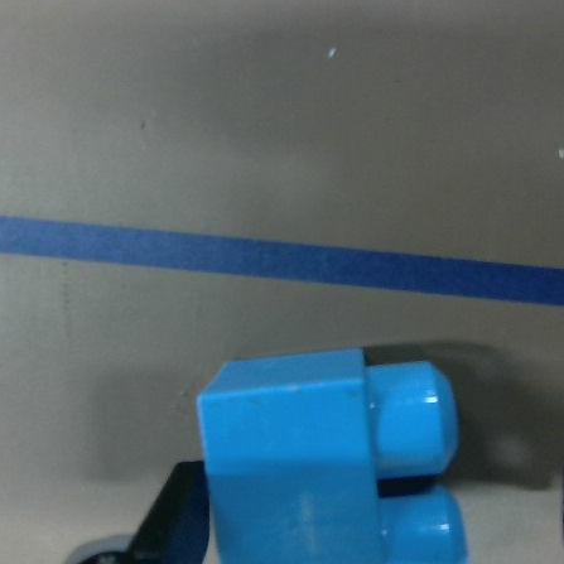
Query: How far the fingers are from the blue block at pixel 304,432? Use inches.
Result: 1.6
